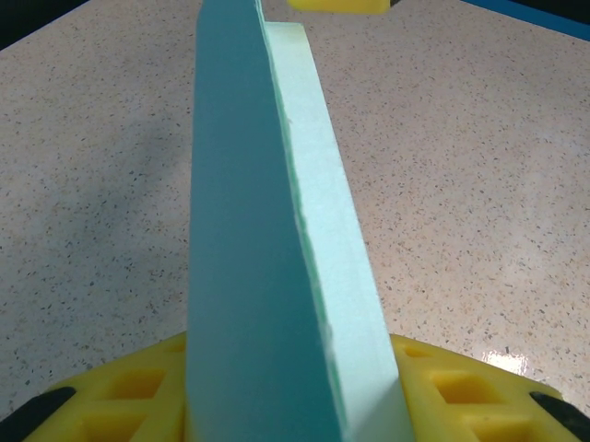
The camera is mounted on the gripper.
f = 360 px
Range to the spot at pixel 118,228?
The spot at pixel 118,228 appears at a camera distance of 304 mm.

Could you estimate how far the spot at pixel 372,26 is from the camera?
From where the picture was taken, the spot at pixel 372,26 is about 484 mm away.

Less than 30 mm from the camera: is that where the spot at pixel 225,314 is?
No

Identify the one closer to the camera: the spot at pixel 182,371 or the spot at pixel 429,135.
Checking the spot at pixel 182,371 against the spot at pixel 429,135, the one with less depth is the spot at pixel 182,371.

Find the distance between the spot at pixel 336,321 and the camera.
The spot at pixel 336,321 appears at a camera distance of 63 mm.

